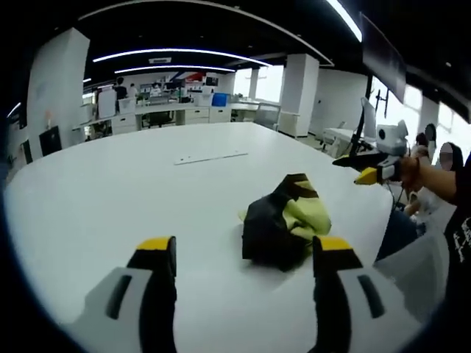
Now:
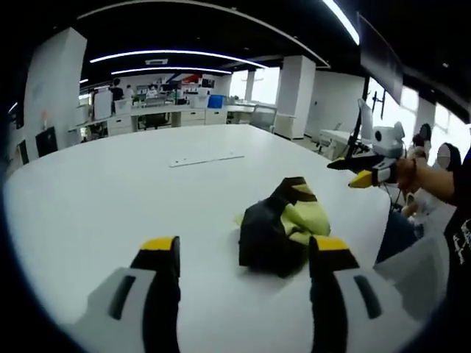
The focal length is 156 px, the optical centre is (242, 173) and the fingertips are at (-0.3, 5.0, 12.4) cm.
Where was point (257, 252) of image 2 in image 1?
[259, 247]
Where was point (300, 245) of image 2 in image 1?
[302, 240]
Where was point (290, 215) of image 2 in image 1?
[292, 210]
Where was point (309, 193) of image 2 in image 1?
[310, 189]
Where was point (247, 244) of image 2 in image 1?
[250, 239]
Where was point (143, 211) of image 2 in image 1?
[147, 208]
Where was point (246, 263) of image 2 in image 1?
[249, 257]
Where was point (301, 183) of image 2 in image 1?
[303, 180]
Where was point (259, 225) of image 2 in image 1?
[261, 221]
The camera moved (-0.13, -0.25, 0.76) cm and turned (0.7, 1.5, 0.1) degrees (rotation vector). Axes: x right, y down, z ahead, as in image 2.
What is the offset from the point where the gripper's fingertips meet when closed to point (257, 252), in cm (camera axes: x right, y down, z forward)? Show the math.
Match in image 1: (259, 247)
Lens distortion: small
Corrected for the turn = (259, 247) rotated by (-0.7, -1.5, -0.1) degrees = (255, 249)
Disparity in y = 249 − 252 = -3 px, too small to triangulate
Depth ≈ 19.6 cm
Right of the camera ≈ 2.1 cm
Down from the camera ≈ 11.0 cm
Offset = (right, down, depth) − fingertips = (2.1, 11.0, 19.6) − (-0.3, 5.0, 12.4) = (2.4, 6.0, 7.2) cm
Between the fingers? no
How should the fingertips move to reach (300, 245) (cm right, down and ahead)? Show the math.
Match in image 1: (302, 240)
Lens distortion: too large to triangulate
Depth ≈ 21.0 cm
Right of the camera ≈ 9.0 cm
Down from the camera ≈ 11.3 cm
Offset = (right, down, depth) − fingertips = (9.0, 11.3, 21.0) − (-0.3, 5.0, 12.4) = (9.3, 6.3, 8.6) cm
Between the fingers? no
